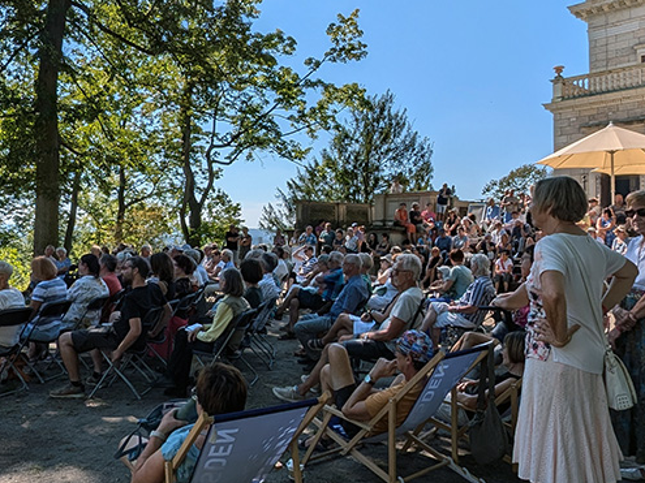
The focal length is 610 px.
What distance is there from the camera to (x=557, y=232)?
256 centimetres

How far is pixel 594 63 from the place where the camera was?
72.7 feet

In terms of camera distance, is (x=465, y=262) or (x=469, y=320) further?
(x=465, y=262)

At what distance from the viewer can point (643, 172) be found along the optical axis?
1191 centimetres

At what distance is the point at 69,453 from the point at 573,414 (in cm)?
354

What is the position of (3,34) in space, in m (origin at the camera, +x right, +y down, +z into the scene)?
(-6.31, -4.14, 12.35)

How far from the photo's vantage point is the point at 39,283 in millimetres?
6554

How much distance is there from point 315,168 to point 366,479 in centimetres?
2643

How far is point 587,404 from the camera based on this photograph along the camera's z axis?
2.45 meters

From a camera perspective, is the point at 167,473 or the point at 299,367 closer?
the point at 167,473

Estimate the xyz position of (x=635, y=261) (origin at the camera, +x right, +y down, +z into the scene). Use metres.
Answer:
(1.78, 0.11, 3.33)

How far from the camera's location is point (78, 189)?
76.3 ft

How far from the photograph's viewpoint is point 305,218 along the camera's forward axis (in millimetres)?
21182

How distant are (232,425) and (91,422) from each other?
2979 mm

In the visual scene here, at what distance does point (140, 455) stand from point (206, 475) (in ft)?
2.46

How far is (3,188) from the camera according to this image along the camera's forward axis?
1406cm

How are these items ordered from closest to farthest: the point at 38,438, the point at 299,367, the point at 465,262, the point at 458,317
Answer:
the point at 38,438, the point at 458,317, the point at 299,367, the point at 465,262

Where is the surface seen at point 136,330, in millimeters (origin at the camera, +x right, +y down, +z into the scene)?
(-1673, 793, 5699)

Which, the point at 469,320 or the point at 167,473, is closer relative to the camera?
the point at 167,473

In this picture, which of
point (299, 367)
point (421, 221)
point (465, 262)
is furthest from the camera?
point (421, 221)

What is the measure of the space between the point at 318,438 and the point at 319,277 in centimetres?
494

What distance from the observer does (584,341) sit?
243 centimetres

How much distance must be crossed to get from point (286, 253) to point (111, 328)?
34.1ft
